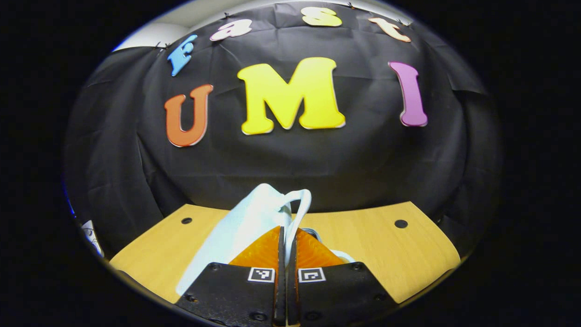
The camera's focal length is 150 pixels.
the point at (165,173) camera distance ... 53.9 centimeters
the point at (367,113) camera range ... 39.9 centimeters
the point at (362,87) to the point at (408,142) straight line ... 26.7 centimeters
point-to-point distance the point at (367,113)–the point at (195,143) ... 63.6 centimeters
the point at (362,87) depth (from camera) ... 37.5 centimeters
viewer distance to the point at (396,185) ... 44.7 centimeters
farther target (the point at (311,60), the point at (195,143)) ... the point at (195,143)
the point at (408,142) z distance from camera ... 38.9 centimeters
